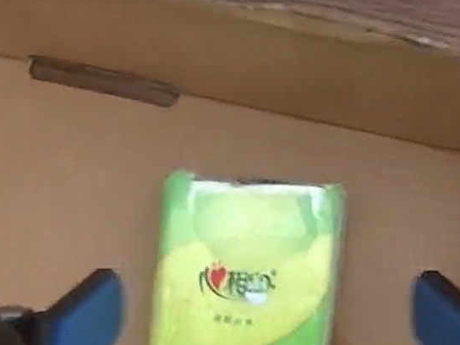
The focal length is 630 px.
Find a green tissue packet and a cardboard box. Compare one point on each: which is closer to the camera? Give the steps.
Green tissue packet: pixel (246, 282), depth ≈ 17.1 cm
Cardboard box: pixel (48, 106), depth ≈ 21.2 cm
Depths: 17.1 < 21.2
Answer: green tissue packet
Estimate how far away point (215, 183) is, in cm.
18.0
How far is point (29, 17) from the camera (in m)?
0.172
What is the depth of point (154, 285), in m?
0.174
